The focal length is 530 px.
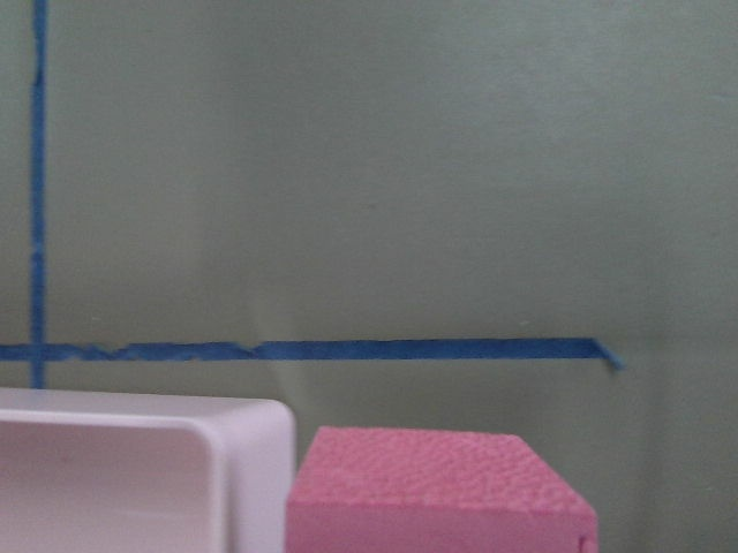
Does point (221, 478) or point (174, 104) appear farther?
point (174, 104)

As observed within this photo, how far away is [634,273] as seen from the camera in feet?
0.839

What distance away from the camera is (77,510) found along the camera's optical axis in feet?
0.978

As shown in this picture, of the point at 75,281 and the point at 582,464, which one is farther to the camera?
the point at 75,281

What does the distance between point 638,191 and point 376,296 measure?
13.8 cm

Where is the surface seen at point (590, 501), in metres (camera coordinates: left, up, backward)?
(-0.104, -0.107, -0.251)

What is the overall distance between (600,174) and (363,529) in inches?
8.89

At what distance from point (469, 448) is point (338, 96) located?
22.1 cm

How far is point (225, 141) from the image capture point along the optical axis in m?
0.301

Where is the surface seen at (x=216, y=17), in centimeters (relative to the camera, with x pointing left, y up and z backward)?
(8.9, 14.9, -30.8)

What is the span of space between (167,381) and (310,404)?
0.272ft

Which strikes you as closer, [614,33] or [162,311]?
[614,33]

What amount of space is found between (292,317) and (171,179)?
0.354 ft

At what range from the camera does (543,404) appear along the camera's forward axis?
25.9cm

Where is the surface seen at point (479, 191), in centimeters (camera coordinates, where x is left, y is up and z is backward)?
(-5.5, 4.2, -27.2)

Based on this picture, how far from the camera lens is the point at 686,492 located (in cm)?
24.5

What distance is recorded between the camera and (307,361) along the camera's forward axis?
28.2 cm

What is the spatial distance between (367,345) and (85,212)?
7.28 inches

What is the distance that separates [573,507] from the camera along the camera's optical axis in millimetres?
94

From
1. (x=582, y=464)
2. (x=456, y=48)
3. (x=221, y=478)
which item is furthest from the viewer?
(x=456, y=48)

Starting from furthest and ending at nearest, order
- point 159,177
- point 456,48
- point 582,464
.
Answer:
point 159,177
point 456,48
point 582,464

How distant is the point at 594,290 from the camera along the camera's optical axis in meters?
0.259

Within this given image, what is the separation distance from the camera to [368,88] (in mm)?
287
